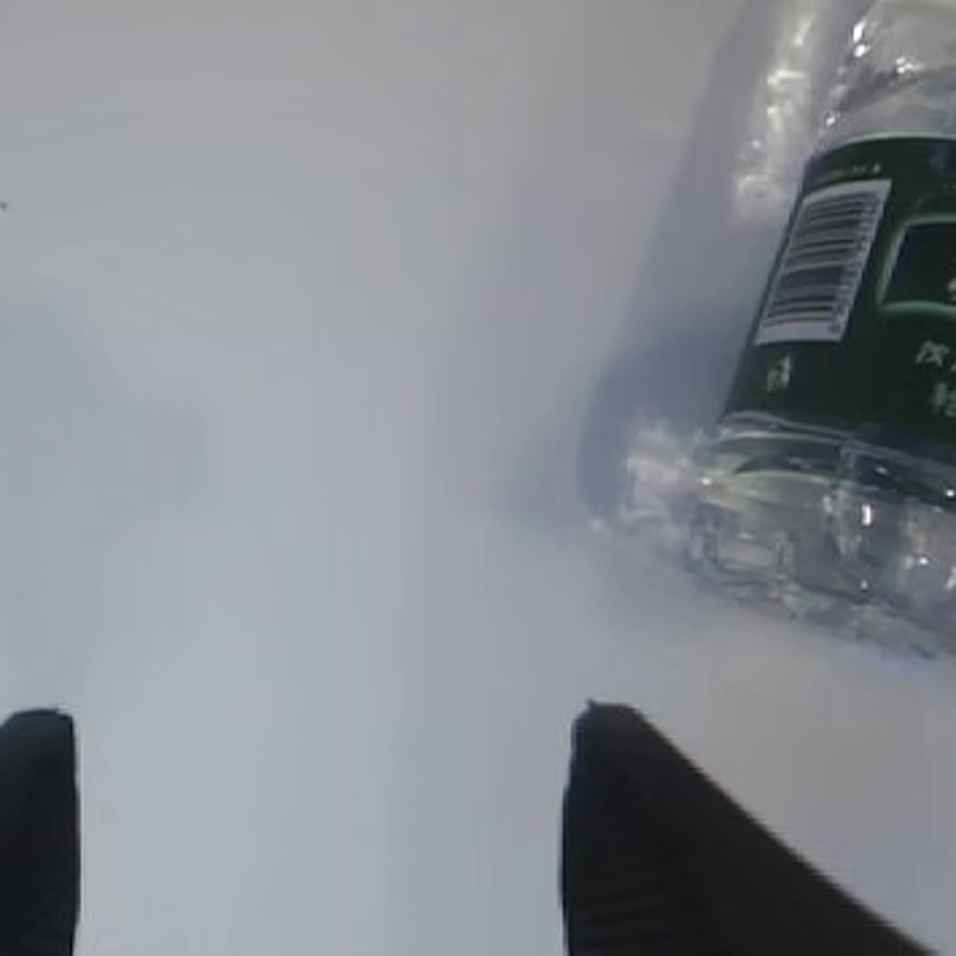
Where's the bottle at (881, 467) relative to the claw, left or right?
right
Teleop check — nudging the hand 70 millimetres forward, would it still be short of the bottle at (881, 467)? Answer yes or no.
yes
